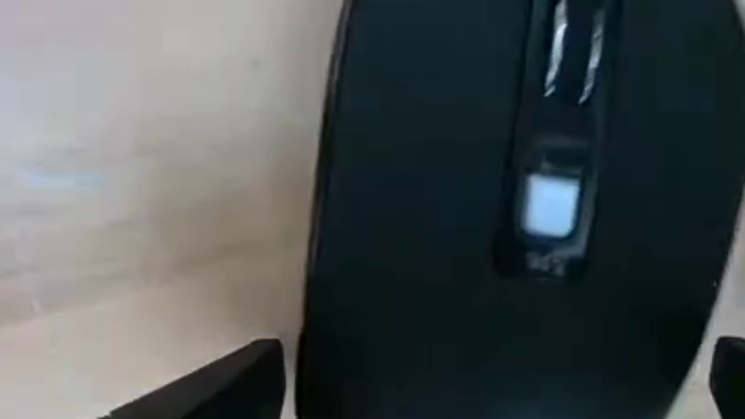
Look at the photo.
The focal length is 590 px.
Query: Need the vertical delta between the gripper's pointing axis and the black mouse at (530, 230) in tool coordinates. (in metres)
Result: Estimate: 0.030 meters up.
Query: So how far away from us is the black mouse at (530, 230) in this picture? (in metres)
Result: Looks like 0.088 meters.
